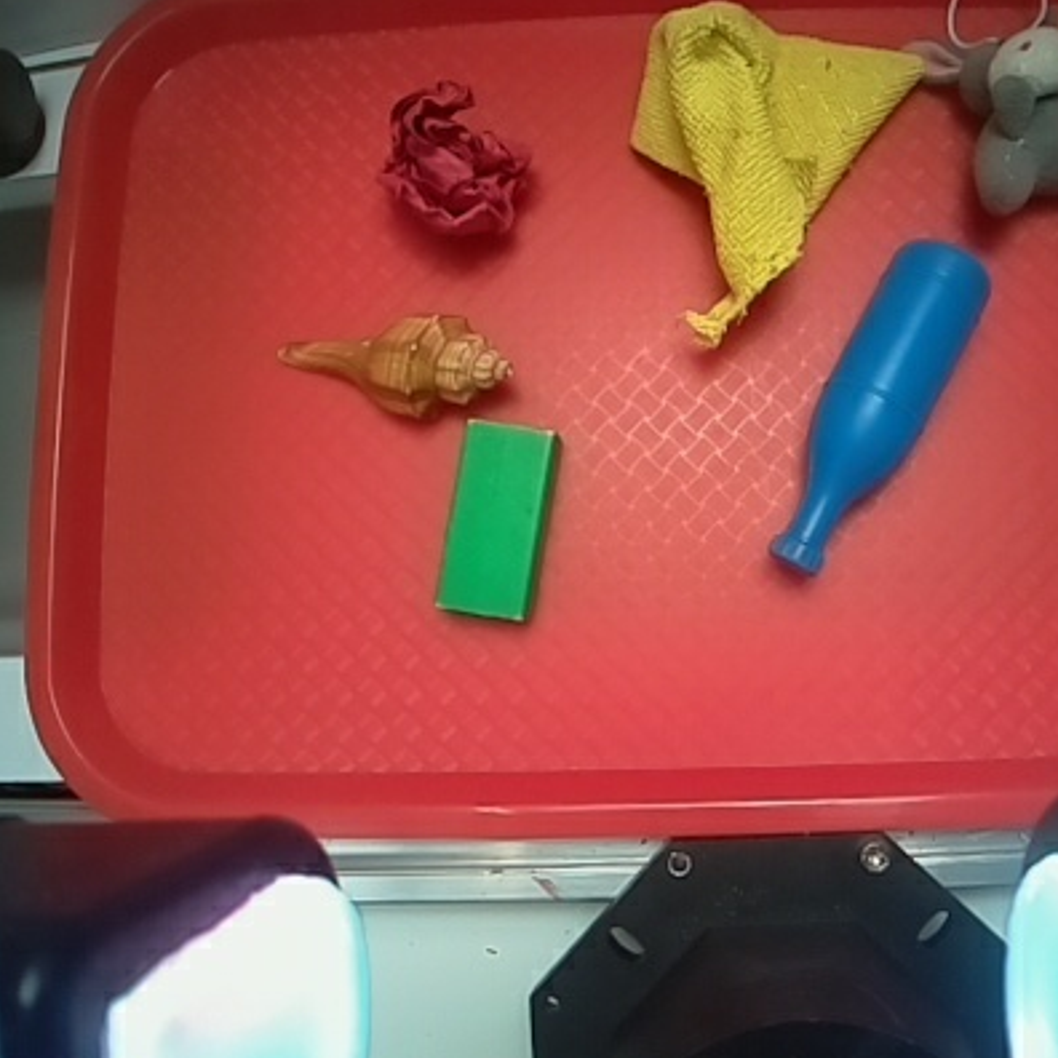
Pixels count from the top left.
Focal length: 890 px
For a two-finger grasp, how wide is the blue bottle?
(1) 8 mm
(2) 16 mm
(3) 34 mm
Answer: 3
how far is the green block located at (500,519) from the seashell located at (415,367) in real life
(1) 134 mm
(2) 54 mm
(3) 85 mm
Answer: 2
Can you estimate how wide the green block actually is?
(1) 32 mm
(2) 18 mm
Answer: 1
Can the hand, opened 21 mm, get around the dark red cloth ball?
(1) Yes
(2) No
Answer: 2
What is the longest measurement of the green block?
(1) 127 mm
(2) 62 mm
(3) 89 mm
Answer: 2
